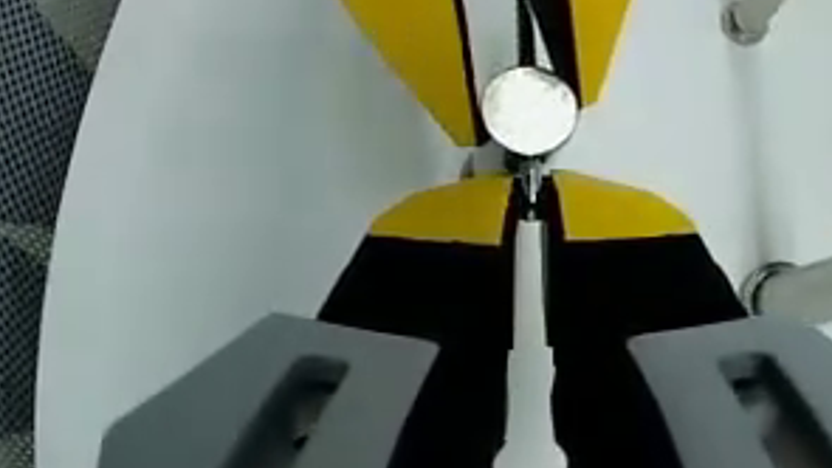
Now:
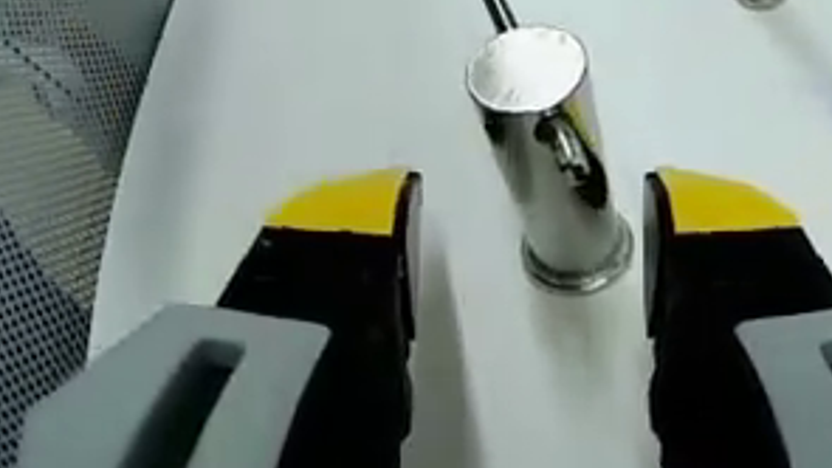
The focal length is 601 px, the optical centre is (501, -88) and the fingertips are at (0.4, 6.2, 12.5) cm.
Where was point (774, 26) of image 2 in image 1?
[737, 60]
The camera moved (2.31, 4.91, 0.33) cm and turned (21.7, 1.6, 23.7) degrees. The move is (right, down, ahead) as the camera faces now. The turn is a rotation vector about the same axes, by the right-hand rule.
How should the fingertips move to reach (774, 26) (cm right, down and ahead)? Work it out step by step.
In image 1: (737, 60)
Lens distortion: significant, but it mostly cancels in the depth
Corrected for the turn = (737, 60) rotated by (-21.7, -1.6, -23.7) degrees = (846, 199)
Disparity in y = 199 - 26 = 173 px
Pixels from centre = 199 - (-88) = 287 px
Depth = (focal length * move down - pixels from centre * move ahead) / disparity = (601 * 4.91 - 287 * 0.33) / 173 = (2950.91 - 94.71) / 173 = 2856.2 / 173 = 16.5 cm
Right of the camera: about 8.2 cm
Down from the camera: about 3.4 cm
Offset = (right, down, depth) - fingertips = (8.2, 3.4, 16.5) - (0.4, 6.2, 12.5) = (7.8, -2.8, 4.0) cm
Between the fingers? no
